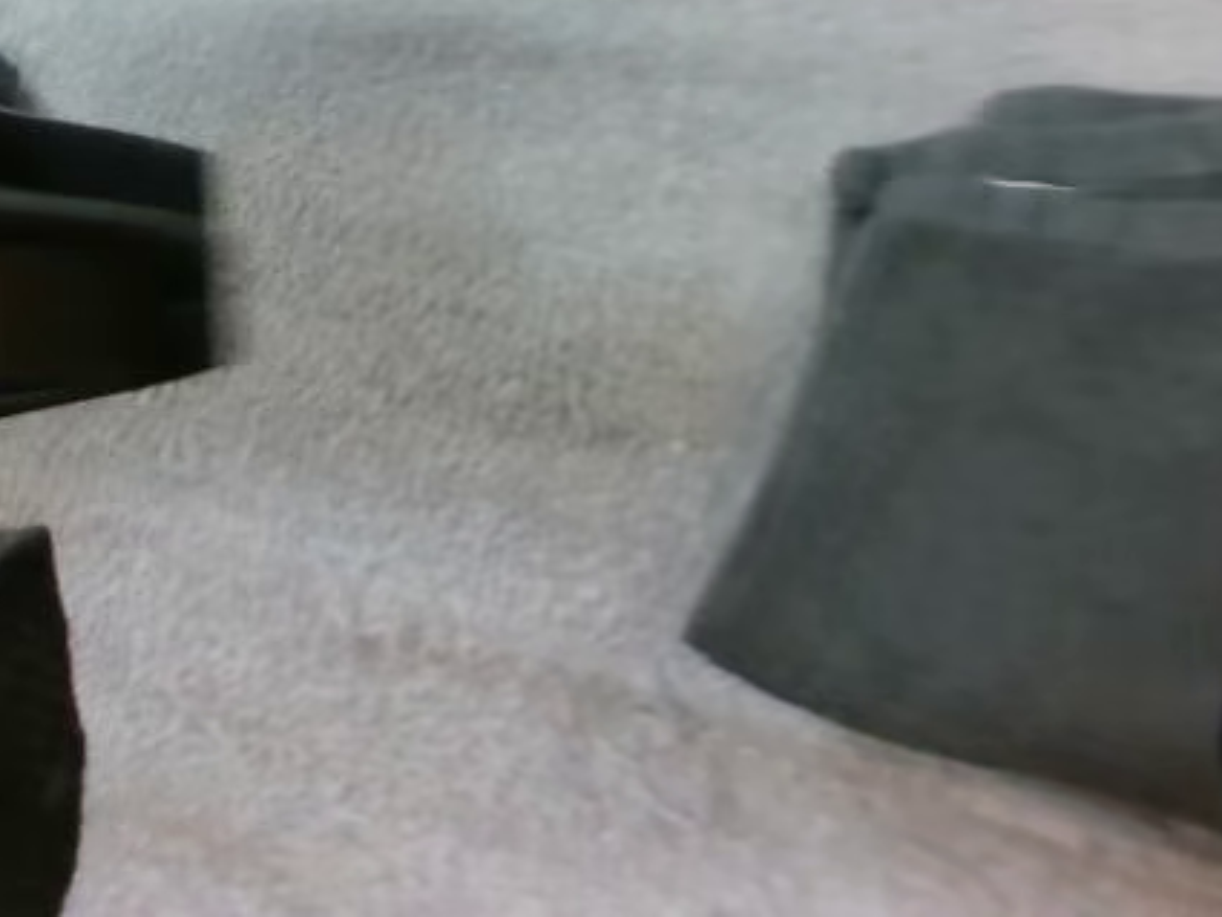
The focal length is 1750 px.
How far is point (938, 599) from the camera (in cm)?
38.7
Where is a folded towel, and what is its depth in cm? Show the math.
Location: (1096, 403)
Opposite edges: (1013, 771), (1196, 100)
Span in pixels = √((1196 - 1013)² + (771 - 100)²) = 696 px
True span ≈ 15.7 cm
Depth = focal length × true span / span in pixels = 1750 × 15.7 / 696 = 39.5 cm
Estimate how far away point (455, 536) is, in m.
0.443
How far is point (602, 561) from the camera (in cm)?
42.4
